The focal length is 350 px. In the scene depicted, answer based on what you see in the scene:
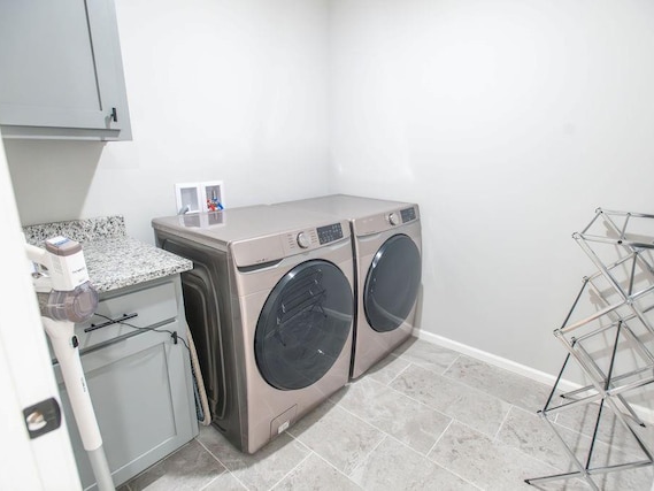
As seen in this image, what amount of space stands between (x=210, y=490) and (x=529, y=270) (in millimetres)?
1801

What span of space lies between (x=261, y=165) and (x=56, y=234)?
1.10 m

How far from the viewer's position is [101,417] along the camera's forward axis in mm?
1210

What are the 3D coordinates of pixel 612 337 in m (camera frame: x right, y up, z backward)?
(1.40, -0.45, -1.66)

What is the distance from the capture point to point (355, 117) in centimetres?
240

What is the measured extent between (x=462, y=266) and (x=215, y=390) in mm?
1509

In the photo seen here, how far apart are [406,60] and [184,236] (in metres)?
1.62

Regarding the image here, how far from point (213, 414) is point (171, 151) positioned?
129 centimetres

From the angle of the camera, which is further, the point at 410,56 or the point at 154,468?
the point at 410,56

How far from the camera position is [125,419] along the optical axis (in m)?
1.27

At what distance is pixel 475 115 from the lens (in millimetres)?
1870

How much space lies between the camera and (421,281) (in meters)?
2.30

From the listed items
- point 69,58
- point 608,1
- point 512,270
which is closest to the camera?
point 69,58

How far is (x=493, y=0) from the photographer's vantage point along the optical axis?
5.58 ft

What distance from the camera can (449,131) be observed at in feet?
6.49

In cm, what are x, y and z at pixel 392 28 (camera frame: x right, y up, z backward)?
(40, 131, -209)

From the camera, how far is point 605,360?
1.69 meters

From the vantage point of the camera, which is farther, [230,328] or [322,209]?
[322,209]

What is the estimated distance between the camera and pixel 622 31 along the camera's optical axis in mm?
1411

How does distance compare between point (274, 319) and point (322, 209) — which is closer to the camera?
point (274, 319)

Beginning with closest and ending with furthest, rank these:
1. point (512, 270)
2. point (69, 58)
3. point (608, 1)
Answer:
point (69, 58) < point (608, 1) < point (512, 270)

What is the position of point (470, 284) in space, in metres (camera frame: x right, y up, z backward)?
(0.87, -0.24, -2.08)

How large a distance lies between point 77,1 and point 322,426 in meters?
1.90
